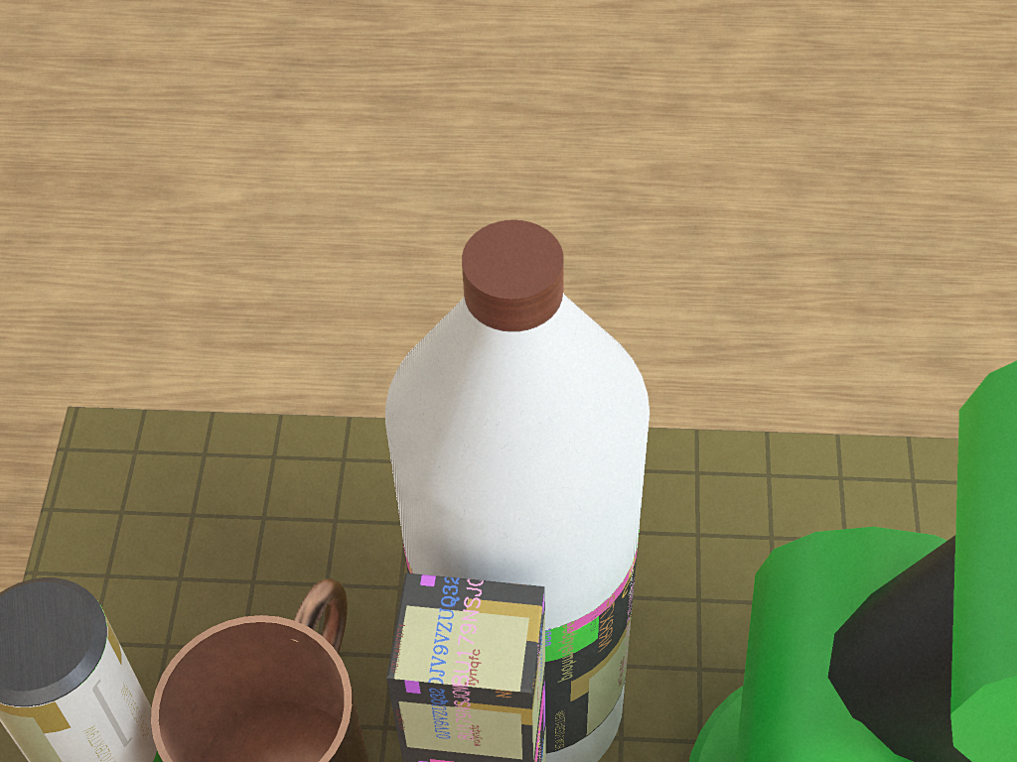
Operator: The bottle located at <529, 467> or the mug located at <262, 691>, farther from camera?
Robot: The mug.
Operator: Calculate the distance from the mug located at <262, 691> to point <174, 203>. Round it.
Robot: 49 inches.
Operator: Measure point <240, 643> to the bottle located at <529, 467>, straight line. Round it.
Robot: 9 inches.
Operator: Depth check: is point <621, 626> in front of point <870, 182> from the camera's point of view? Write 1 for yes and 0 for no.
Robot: 1
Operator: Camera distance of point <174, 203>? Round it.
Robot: 73 inches.
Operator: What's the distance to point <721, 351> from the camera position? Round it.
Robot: 68 inches.
